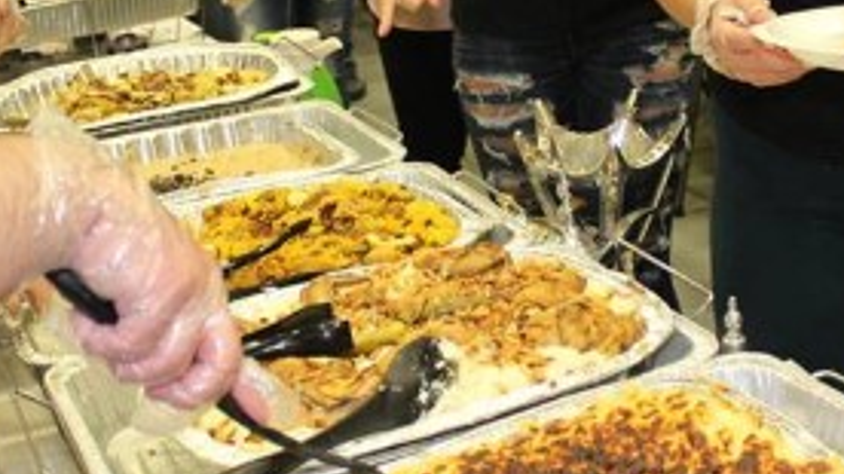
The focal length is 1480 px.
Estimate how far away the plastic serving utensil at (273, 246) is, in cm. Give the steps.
Opposite edges: (223, 271), (314, 218)
Physical size ≈ 11.6 cm
Size in the image = √((314 − 223)² + (271 − 218)²) = 105 px
Depth = focal length × physical size ÷ size in the image = 1480 × 11.6 ÷ 105 = 163.5 cm
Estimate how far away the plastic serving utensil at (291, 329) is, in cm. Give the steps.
Opposite edges: (242, 337), (352, 331)
Physical size ≈ 9.4 cm
Size in the image = √((352 − 242)² + (337 − 331)²) = 110 px
Depth = focal length × physical size ÷ size in the image = 1480 × 9.4 ÷ 110 = 126.5 cm
